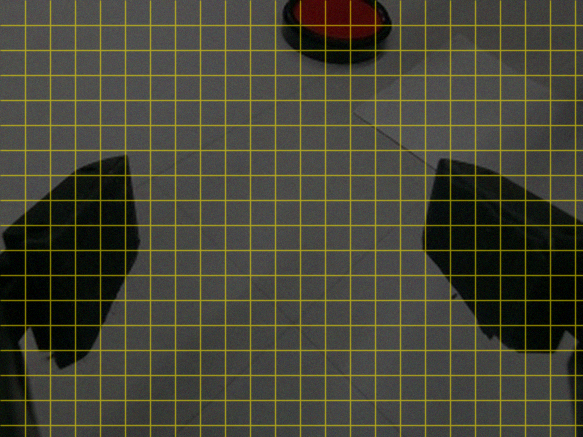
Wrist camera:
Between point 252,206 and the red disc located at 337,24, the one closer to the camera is point 252,206.
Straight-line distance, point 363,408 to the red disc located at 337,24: 8.5 in.
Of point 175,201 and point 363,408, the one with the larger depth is point 175,201.
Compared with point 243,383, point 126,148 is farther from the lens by 2.0 in.
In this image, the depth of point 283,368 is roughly 5.5 in.
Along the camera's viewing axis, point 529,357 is 6.1 in out.
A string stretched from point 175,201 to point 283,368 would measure 3.3 in.
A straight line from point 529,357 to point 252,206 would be 4.8 in long.
